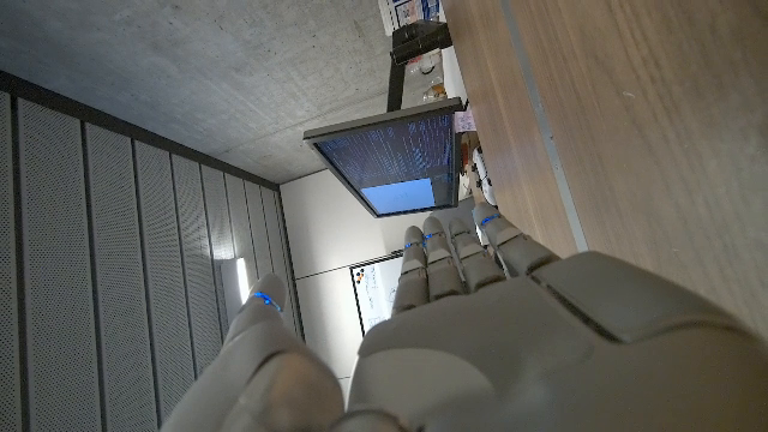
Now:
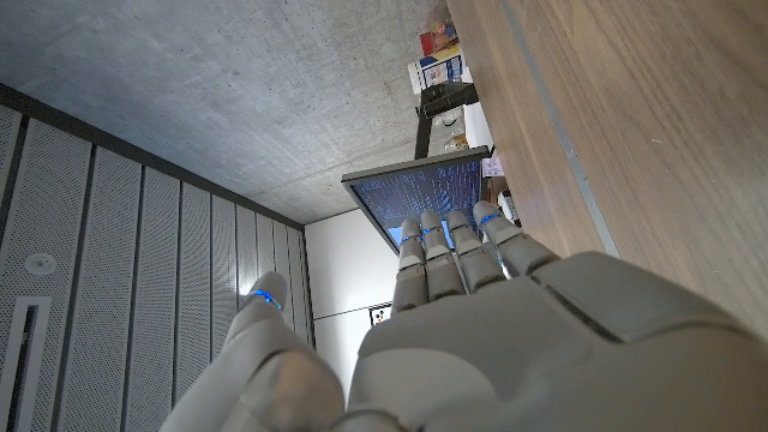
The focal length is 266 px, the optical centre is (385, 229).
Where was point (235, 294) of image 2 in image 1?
[210, 260]
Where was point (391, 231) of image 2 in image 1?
[364, 191]
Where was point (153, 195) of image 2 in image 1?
[100, 156]
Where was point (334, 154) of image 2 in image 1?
[304, 106]
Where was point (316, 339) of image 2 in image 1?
[299, 299]
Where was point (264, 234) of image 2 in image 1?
[236, 196]
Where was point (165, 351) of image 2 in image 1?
[137, 320]
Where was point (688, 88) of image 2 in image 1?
[672, 23]
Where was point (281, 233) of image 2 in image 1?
[255, 194]
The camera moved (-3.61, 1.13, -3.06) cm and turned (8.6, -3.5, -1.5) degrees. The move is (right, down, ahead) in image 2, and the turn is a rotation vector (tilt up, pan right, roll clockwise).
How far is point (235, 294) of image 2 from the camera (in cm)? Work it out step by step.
Match in image 1: (210, 260)
Lens distortion: small
With the camera's turn undone = (210, 260) rotated by (-8.6, 3.5, 1.5) degrees = (227, 295)
Parallax in x = 227 − 235 = -8 px, too small to triangulate
Estimated depth ≈ 170.1 cm
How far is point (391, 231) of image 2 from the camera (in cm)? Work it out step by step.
Match in image 1: (364, 191)
Lens distortion: small
With the camera's turn undone = (364, 191) rotated by (-8.6, 3.5, 1.5) degrees = (381, 231)
Parallax in x = 381 − 391 = -10 px
Pixels from centre = 381 − 385 = -4 px
Depth = (focal length × move right − pixels from centre × move ahead) / parallax = (266 × (-3.61) − (-4) × (-3.06)) / (-10) = (-960.26 − 12.24) / (-10) = -972.5 / (-10) = 97.2 cm
